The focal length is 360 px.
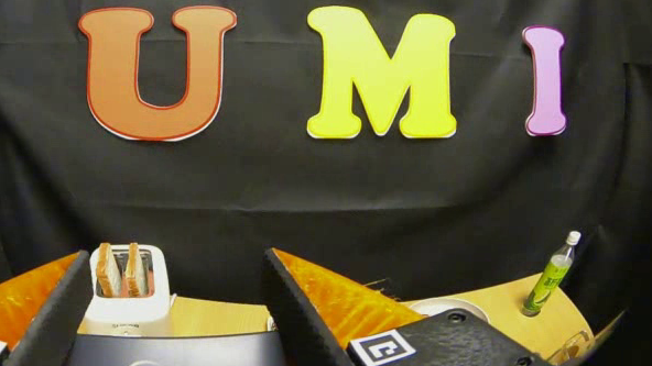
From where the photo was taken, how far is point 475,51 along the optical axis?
2.342 ft

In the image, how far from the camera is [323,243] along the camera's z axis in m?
0.78

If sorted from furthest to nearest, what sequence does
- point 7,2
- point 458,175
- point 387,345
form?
point 458,175, point 7,2, point 387,345

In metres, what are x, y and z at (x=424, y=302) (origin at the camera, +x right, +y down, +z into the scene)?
(0.229, 0.287, 0.691)

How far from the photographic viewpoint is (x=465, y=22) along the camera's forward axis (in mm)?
692

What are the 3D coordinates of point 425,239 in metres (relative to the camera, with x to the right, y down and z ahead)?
(0.254, 0.160, 0.841)

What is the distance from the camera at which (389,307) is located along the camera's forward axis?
116 millimetres

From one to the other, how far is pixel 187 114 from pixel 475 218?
74.0 cm

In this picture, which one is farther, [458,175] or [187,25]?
[458,175]

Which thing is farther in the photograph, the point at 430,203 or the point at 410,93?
the point at 430,203

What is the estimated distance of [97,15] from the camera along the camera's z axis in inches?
19.36

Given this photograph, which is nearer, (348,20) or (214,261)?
(348,20)

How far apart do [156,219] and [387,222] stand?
49.8 centimetres

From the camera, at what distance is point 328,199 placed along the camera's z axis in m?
0.75

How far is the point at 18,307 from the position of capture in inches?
3.00

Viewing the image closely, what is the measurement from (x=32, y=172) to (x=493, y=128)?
1.04m

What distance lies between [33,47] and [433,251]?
3.457ft

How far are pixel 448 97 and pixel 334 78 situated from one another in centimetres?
27.2

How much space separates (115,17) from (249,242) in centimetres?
59.9

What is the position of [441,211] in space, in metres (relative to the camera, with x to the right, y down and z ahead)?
(0.281, 0.085, 0.814)

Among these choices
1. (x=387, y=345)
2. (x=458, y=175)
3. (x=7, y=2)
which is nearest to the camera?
(x=387, y=345)

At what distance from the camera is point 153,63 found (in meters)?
0.56

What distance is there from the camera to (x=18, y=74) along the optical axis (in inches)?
18.10
